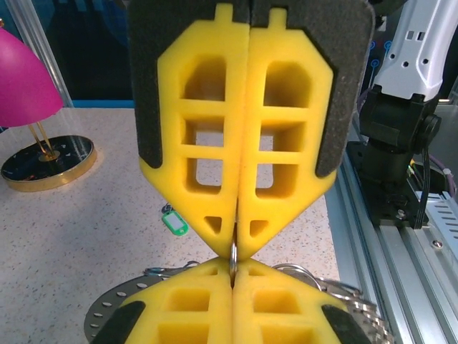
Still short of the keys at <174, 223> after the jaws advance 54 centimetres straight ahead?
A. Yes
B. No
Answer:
B
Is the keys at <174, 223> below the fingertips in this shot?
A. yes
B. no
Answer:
B
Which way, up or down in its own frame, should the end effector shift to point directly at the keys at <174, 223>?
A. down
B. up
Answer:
A
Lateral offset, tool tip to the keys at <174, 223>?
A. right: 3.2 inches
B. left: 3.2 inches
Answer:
B
